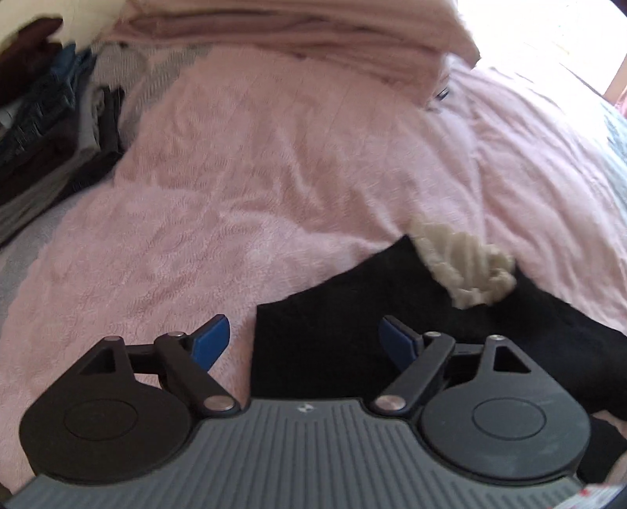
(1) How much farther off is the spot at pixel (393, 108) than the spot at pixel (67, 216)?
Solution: 10.0 centimetres
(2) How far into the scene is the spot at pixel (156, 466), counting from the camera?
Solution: 3.8 centimetres
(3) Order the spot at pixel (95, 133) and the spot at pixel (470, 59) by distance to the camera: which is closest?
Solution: the spot at pixel (95, 133)
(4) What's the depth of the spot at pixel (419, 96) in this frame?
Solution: 38.4 centimetres
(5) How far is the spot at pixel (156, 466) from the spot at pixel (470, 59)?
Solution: 53.2 centimetres
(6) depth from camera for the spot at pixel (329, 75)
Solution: 39.6 centimetres
